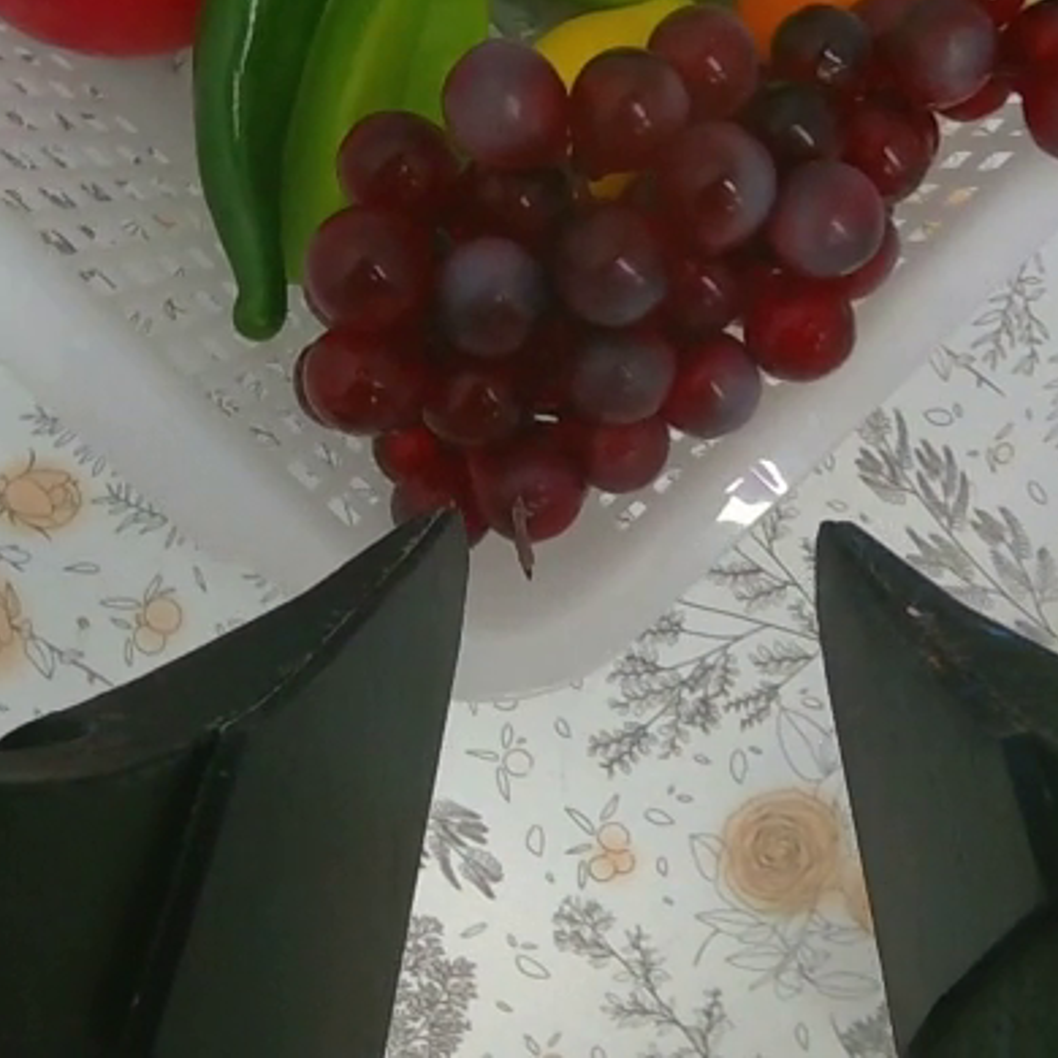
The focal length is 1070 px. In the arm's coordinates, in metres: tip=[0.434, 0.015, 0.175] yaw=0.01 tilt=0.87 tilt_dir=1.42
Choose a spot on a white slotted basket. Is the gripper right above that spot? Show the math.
White slotted basket: pixel (12, 169)
Going straight down, the gripper lands at: (592, 508)
Error right in the image ≈ -0.108 m
Error up in the image ≈ 0.064 m
Image right, in the arm's axes = (cos(yaw), sin(yaw)) = (cos(0.01), sin(0.01)) = (1.000, 0.010)
Image up, in the arm's axes = (-sin(yaw), cos(yaw)) = (-0.010, 1.000)
Move = error right × image right + error up × image up = -0.108 × (1.000, 0.010) + 0.064 × (-0.010, 1.000) = (-0.109, 0.063) m
New position = tip + move = (0.434, 0.015) + (-0.109, 0.063) = (0.325, 0.078) m
Distance to move = √((-0.109)² + 0.063²) = 0.126 m
Lined up (within 0.02 m)? 0.126 ≥ 0.02, so no
